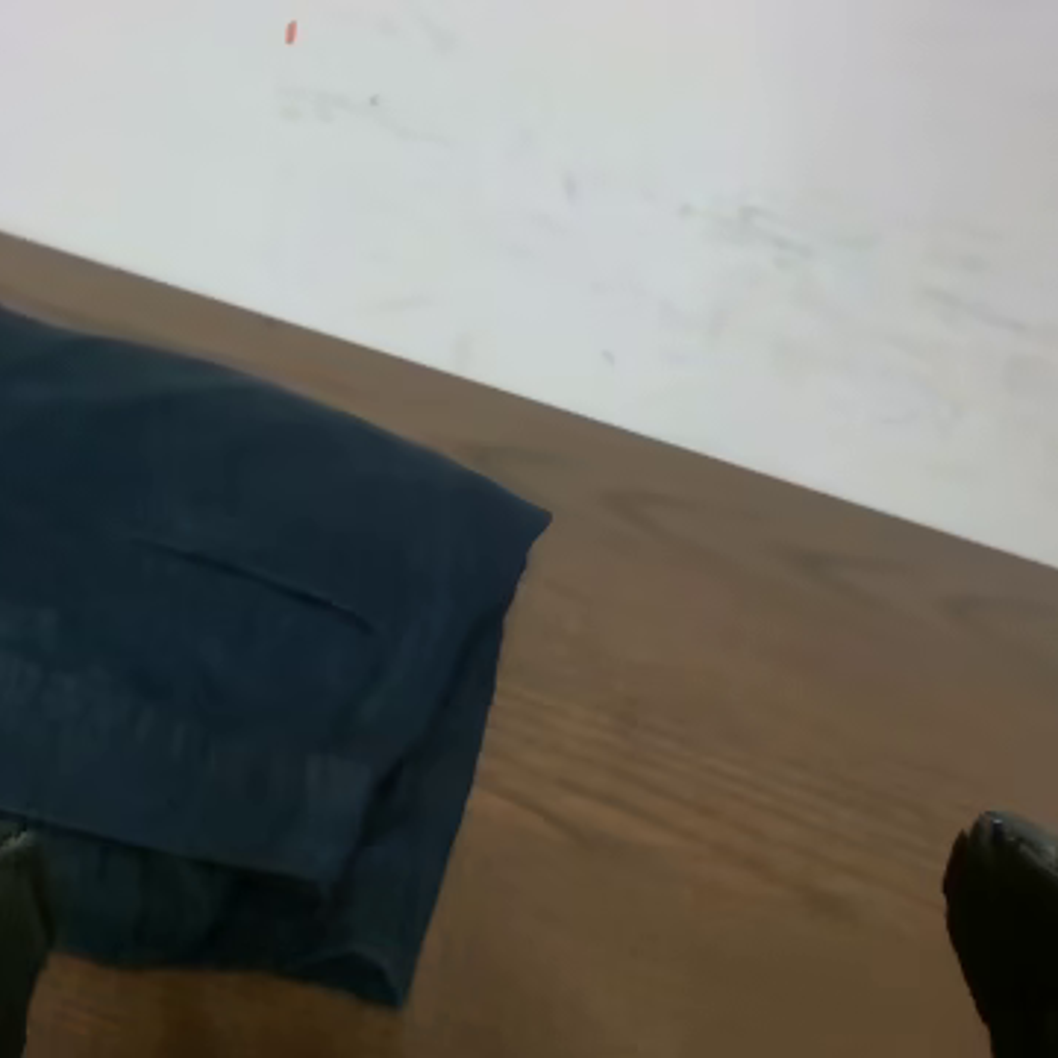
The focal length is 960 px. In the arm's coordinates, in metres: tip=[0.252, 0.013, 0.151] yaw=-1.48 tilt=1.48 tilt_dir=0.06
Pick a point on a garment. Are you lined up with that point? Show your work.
Garment: pixel (16, 574)
Where the gripper would land if it went straight down: below the picture
Offset right in the picture ≈ -0.112 m
Offset up in the picture ≈ 0.169 m
Picture right, in the arm's axes = (cos(yaw), sin(yaw)) = (cos(-1.48), sin(-1.48)) = (0.091, -0.996)
Picture up, in the arm's axes = (-sin(yaw), cos(yaw)) = (0.996, 0.091)
Move = offset right × picture right + offset up × picture up = -0.112 × (0.091, -0.996) + 0.169 × (0.996, 0.091) = (0.158, 0.127) m
New position = tip + move = (0.252, 0.013) + (0.158, 0.127) = (0.410, 0.140) m
Length of the move = √(0.158² + 0.127²) = 0.203 m
Lined up (within 0.02 m)? 0.203 ≥ 0.02, so no
